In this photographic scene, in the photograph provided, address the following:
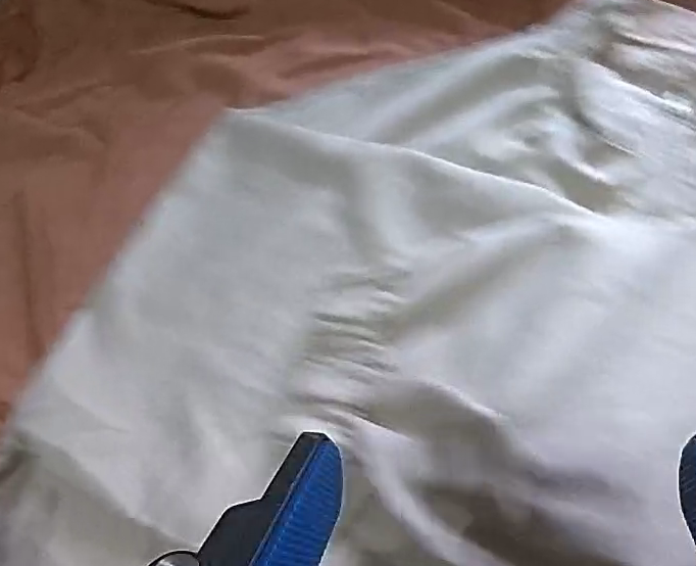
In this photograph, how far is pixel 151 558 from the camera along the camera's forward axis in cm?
26.4

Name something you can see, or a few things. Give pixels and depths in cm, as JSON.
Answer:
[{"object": "dropped sleeve", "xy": [480, 395], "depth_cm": 26.9}]

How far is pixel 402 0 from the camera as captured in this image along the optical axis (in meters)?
0.52

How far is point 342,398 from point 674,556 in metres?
0.16

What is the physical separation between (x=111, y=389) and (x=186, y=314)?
62 mm

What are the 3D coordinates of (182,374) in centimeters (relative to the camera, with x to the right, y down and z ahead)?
(-9.1, 4.8, 33.2)

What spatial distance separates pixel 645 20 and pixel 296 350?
1.074ft

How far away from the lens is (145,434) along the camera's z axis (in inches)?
12.21

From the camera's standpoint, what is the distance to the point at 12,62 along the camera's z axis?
758 mm

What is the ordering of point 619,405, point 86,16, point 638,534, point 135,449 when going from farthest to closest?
point 86,16
point 135,449
point 619,405
point 638,534

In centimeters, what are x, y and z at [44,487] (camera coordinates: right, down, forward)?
(-17.0, 10.6, 30.0)

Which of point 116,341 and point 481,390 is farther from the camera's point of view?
point 116,341

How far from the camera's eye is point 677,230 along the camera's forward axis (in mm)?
287

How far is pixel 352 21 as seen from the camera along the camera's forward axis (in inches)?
20.75

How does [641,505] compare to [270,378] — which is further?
[270,378]

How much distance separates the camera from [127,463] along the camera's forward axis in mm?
300

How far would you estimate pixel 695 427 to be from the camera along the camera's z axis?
0.23 m

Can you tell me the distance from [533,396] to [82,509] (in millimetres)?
230
